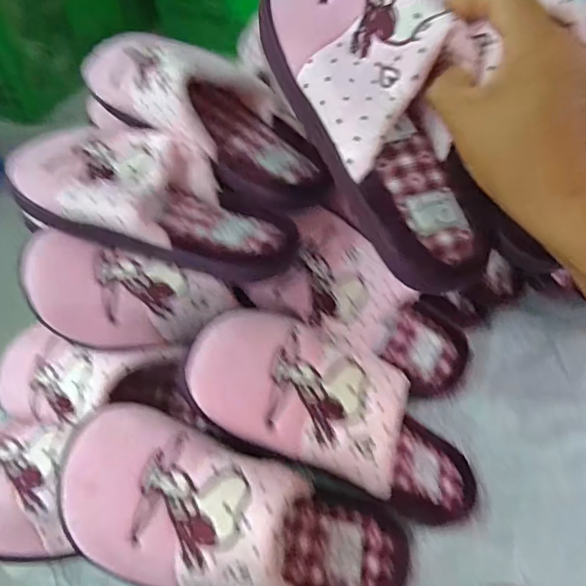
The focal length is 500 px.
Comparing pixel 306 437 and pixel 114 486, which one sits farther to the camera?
pixel 306 437

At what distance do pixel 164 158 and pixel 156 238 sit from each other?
0.080 metres

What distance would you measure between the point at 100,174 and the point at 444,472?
0.349 meters

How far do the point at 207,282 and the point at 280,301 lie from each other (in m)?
0.060

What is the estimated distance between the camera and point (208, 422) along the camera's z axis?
33.5 centimetres

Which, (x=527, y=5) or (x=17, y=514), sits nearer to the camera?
(x=527, y=5)

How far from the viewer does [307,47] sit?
305mm

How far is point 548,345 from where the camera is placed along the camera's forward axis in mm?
506

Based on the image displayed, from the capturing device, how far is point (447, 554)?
14.81 inches

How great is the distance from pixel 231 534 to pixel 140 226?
197 mm

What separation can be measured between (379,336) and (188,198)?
0.196m

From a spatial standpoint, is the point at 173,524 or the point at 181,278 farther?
the point at 181,278

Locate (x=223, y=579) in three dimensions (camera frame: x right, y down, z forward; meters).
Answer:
(-0.040, 0.164, 0.288)

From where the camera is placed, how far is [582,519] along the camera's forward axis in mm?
393

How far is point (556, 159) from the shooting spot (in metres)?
0.243

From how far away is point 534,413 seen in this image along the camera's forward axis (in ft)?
1.497

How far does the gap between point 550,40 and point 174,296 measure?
10.86 inches

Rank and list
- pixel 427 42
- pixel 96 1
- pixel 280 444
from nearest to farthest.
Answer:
pixel 427 42
pixel 280 444
pixel 96 1

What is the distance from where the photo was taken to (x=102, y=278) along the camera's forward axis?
1.200 feet

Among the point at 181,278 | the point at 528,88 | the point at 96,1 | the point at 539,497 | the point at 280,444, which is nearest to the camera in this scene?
the point at 528,88

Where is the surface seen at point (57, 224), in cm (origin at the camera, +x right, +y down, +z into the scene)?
(-16.9, -4.9, 36.2)

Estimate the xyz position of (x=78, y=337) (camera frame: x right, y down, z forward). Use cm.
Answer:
(-16.0, 3.3, 37.6)

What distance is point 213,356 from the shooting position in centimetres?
34.0
